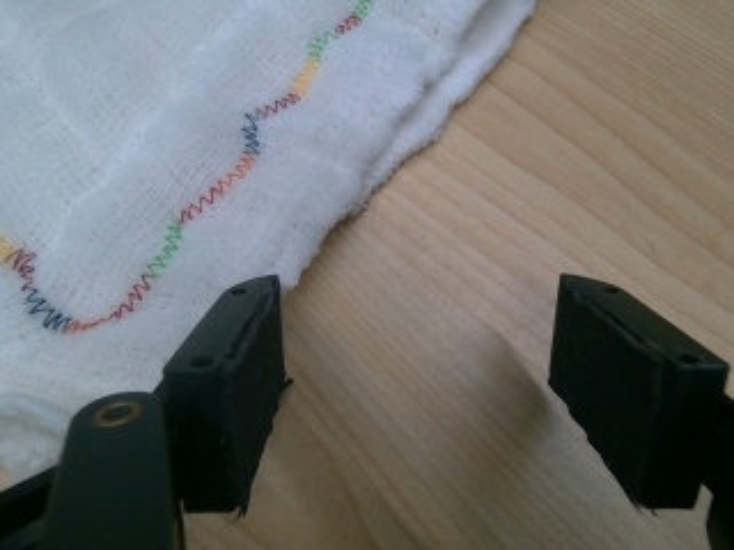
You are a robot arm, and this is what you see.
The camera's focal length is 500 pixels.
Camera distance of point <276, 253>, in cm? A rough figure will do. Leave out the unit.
12
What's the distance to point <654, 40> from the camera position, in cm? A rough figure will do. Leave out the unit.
16
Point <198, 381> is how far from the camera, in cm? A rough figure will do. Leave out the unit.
6
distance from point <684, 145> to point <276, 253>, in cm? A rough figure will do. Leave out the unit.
12
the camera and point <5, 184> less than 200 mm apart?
yes
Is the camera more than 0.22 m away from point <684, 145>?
no
